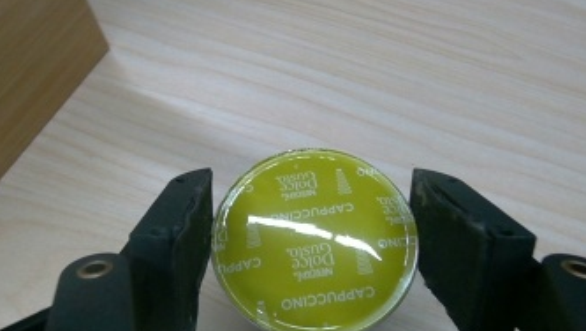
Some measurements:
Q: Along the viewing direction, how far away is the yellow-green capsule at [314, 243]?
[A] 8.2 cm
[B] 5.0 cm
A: A
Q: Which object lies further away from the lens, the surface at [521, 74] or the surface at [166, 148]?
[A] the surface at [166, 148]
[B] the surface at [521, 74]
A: B
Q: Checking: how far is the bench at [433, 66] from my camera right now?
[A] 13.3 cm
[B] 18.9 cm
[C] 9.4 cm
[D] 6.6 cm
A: B
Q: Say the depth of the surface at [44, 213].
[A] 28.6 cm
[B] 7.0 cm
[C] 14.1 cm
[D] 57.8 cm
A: C
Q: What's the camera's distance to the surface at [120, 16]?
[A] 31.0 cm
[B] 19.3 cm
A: B
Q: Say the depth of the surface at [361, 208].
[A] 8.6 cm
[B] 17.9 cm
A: A
